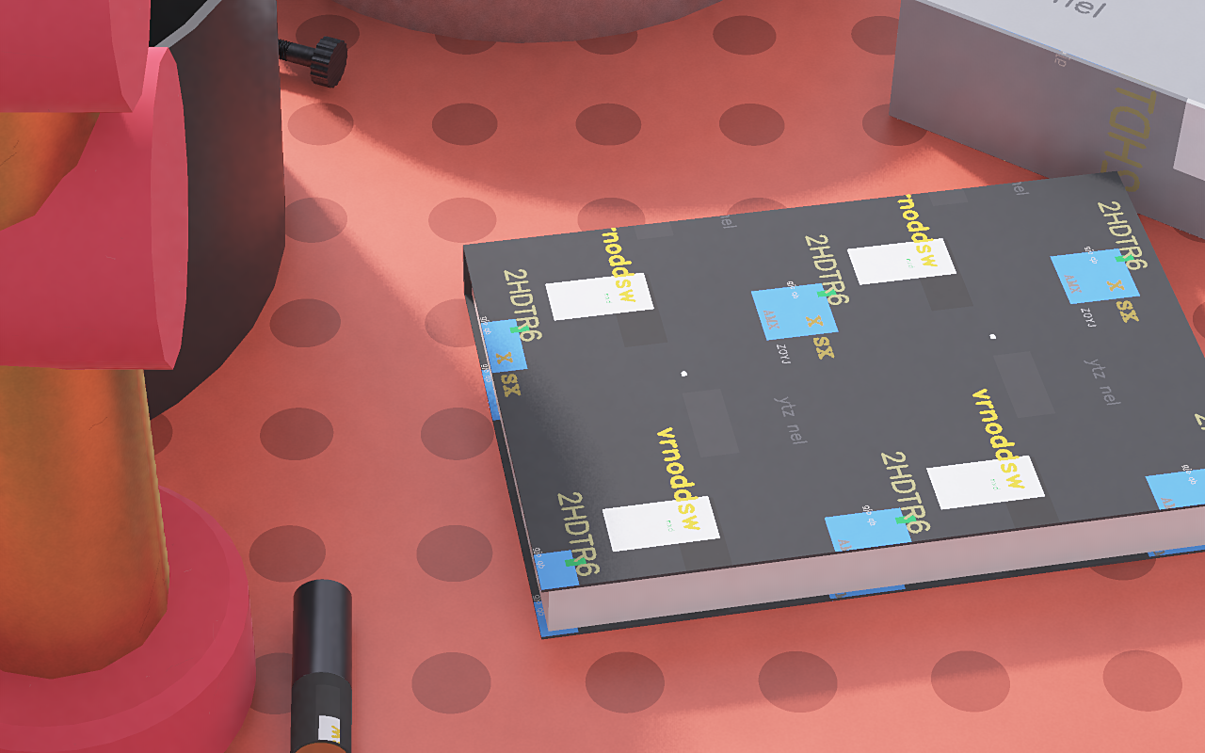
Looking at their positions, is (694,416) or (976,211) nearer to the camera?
(694,416)

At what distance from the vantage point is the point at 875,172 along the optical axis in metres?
0.85

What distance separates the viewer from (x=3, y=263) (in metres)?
0.57

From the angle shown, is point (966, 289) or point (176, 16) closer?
point (966, 289)

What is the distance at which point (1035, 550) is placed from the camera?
0.74 metres

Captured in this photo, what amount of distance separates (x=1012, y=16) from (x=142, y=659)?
31.6cm

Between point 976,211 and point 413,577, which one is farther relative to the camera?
point 976,211

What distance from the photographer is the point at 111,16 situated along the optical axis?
1.702 feet

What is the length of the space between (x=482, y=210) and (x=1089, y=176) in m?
0.17

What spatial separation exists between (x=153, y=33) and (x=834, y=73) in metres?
0.20

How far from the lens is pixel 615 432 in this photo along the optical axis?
0.75m

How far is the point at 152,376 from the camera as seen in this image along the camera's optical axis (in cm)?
76.7

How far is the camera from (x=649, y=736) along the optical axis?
70.5 centimetres

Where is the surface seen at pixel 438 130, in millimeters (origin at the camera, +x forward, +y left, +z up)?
(862, 48, 71)

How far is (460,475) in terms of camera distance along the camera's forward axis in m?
0.77

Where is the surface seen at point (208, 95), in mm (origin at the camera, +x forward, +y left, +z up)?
(729, 97, 69)

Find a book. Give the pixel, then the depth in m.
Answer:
[838,401], 0.760 m

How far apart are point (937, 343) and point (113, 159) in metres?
0.27
